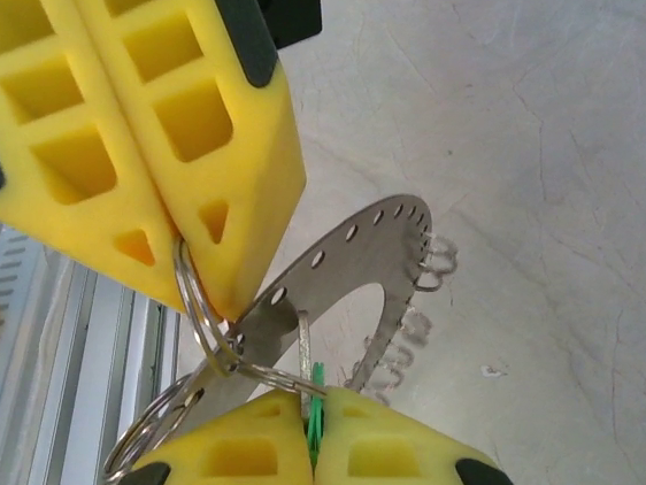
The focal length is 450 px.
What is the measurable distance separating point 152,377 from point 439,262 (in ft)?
0.568

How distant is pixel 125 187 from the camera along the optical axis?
0.211 feet

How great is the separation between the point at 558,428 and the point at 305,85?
27.3cm

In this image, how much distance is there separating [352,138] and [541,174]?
0.392ft

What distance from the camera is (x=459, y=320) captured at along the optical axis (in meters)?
0.234

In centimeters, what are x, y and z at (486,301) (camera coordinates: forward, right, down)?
(23.6, 8.4, 3.1)

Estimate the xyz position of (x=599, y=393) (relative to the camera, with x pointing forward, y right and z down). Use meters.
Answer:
(0.206, 0.124, 0.068)

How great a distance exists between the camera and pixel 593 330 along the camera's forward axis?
22.0 cm

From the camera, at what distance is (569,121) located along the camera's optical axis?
11.16 inches

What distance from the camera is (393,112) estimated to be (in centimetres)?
31.4

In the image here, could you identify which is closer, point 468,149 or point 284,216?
point 284,216

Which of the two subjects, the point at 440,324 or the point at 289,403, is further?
the point at 440,324

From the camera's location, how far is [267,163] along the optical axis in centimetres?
6.7

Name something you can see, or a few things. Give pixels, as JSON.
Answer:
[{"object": "silver blade", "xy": [304, 339]}, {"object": "keyring", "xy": [369, 253]}, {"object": "split ring", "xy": [197, 302]}]

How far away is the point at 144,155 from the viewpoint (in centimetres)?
6.6

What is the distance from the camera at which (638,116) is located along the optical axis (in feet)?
0.905

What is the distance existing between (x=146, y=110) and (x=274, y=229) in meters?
0.027

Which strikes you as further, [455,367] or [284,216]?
[455,367]
